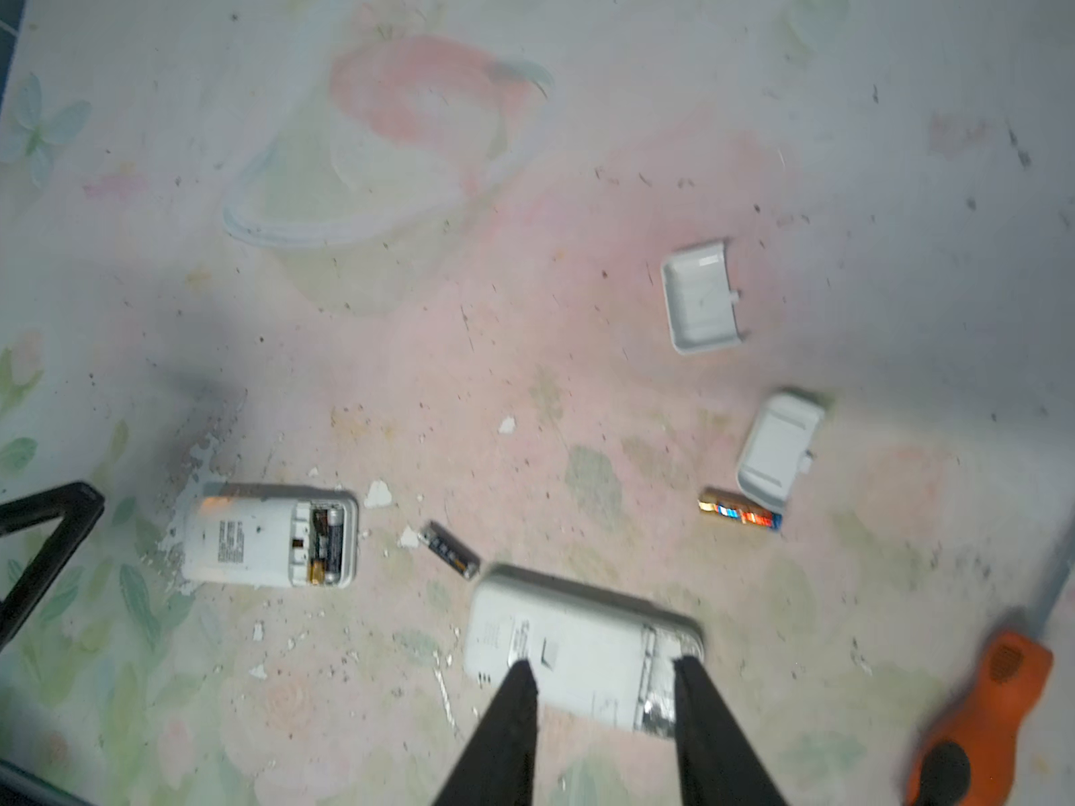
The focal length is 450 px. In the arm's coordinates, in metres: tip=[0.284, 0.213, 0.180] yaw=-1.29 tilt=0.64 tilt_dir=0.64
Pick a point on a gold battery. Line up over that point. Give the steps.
Gold battery: pixel (742, 513)
Spot straight below the gripper: (670, 557)
Error right in the picture ≈ 0.039 m
Error up in the picture ≈ 0.023 m
Picture right, in the arm's axes = (cos(yaw), sin(yaw)) = (cos(-1.29), sin(-1.29)) = (0.277, -0.961)
Picture up, in the arm's axes = (-sin(yaw), cos(yaw)) = (0.961, 0.277)
Move = error right × picture right + error up × picture up = 0.039 × (0.277, -0.961) + 0.023 × (0.961, 0.277) = (0.033, -0.031) m
Goal = tip + move = (0.284, 0.213) + (0.033, -0.031) = (0.317, 0.182) m
Distance to move = √(0.033² + (-0.031)²) = 0.045 m
Lined up already (within 0.02 m)? 0.045 ≥ 0.02, so no
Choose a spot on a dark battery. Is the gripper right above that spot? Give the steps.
Dark battery: pixel (450, 548)
Spot straight below the gripper: (670, 557)
Error right in the picture ≈ -0.134 m
Error up in the picture ≈ 0.002 m
Picture right, in the arm's axes = (cos(yaw), sin(yaw)) = (cos(-1.29), sin(-1.29)) = (0.277, -0.961)
Picture up, in the arm's axes = (-sin(yaw), cos(yaw)) = (0.961, 0.277)
Move = error right × picture right + error up × picture up = -0.134 × (0.277, -0.961) + 0.002 × (0.961, 0.277) = (-0.035, 0.129) m
Goal = tip + move = (0.284, 0.213) + (-0.035, 0.129) = (0.249, 0.342) m
Distance to move = √((-0.035)² + 0.129²) = 0.134 m
Lined up (within 0.02 m)? 0.134 ≥ 0.02, so no
